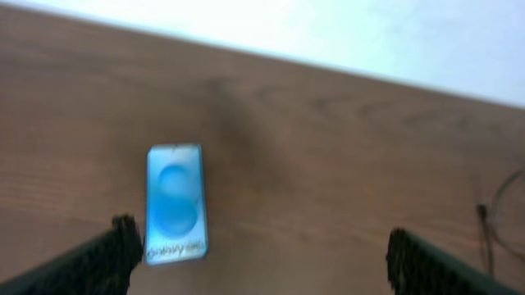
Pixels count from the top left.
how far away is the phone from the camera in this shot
14 inches.
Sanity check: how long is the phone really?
6 inches.
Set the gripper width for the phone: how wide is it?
3 inches.
